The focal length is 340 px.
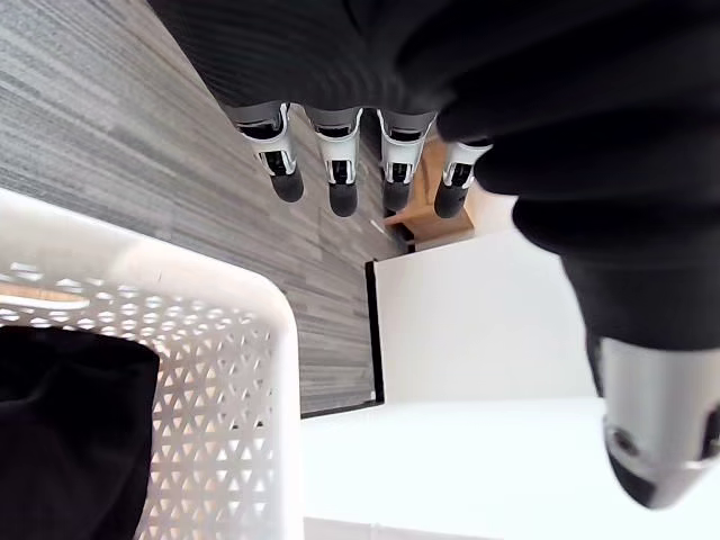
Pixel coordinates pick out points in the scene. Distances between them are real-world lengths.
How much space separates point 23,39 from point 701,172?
34.37 inches

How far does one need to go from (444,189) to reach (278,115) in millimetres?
82

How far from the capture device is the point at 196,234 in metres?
0.775

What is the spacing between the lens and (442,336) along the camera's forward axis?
1.343 meters

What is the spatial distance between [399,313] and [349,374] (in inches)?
13.57

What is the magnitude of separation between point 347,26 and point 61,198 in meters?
0.714

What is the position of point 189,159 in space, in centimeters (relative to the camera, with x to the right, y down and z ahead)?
(-42.4, -28.5, 79.8)

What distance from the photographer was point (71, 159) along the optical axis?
57.6 cm

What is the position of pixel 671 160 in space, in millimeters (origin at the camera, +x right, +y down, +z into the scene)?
(36, -14, 40)

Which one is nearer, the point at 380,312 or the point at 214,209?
the point at 214,209

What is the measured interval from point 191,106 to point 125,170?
0.917 ft

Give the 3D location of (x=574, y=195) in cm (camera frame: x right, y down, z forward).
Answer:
(3.0, -1.2, 4.9)

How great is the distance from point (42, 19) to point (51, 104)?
159 millimetres

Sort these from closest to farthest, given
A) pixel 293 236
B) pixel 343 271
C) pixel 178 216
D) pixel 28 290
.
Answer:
pixel 28 290
pixel 178 216
pixel 293 236
pixel 343 271

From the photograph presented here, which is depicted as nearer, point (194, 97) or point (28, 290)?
point (28, 290)

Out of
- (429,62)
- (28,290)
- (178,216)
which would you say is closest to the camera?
(429,62)

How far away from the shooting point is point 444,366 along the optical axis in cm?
131.2

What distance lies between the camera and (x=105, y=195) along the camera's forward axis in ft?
2.022

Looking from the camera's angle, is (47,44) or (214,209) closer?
(47,44)

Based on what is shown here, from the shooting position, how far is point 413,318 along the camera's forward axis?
1.412 metres

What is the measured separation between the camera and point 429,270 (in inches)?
56.66

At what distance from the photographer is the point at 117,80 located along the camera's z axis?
67.5 cm

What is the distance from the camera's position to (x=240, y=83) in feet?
0.239
